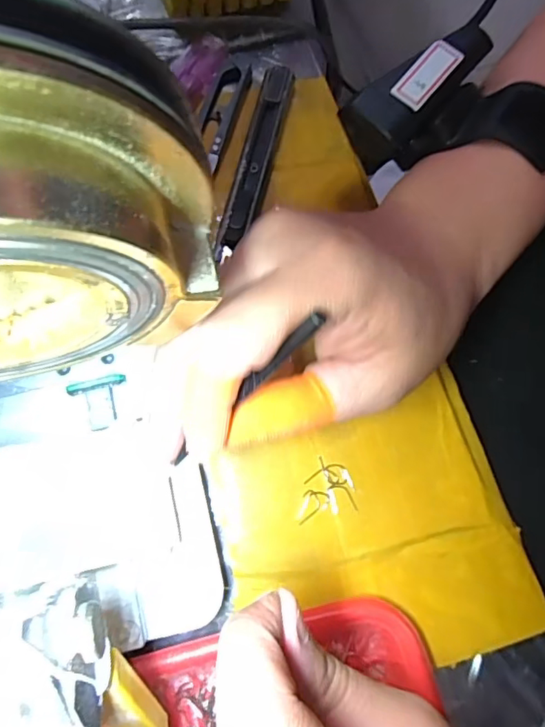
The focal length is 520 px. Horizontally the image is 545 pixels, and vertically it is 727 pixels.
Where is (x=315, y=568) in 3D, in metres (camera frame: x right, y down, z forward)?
(0.018, 0.092, 0.244)

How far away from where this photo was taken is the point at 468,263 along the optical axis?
0.214 metres

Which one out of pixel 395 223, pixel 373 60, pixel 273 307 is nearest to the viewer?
pixel 273 307

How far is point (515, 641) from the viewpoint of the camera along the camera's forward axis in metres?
0.249

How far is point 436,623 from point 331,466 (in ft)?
0.265

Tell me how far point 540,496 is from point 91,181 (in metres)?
0.266

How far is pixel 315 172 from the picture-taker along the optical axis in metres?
0.298

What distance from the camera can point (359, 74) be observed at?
1126 mm

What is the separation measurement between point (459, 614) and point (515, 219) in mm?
174

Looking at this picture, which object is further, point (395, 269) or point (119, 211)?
point (395, 269)

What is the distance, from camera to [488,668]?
24.6 cm

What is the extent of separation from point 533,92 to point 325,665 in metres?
0.239

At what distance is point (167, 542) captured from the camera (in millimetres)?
225

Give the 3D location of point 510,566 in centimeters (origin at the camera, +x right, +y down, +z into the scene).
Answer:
(10.8, 9.2, 25.9)

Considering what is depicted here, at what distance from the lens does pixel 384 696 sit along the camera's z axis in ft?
0.534

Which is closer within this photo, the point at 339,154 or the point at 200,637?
the point at 200,637

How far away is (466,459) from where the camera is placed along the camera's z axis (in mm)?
262

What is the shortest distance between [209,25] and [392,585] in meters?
0.325

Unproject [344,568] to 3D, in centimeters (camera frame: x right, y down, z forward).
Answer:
(3.1, 9.2, 24.6)

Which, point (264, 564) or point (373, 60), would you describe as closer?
point (264, 564)

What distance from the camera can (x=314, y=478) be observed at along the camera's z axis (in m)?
0.254

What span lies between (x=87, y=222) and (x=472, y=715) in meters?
0.261

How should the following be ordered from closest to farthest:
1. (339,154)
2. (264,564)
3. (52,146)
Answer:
(52,146) < (264,564) < (339,154)
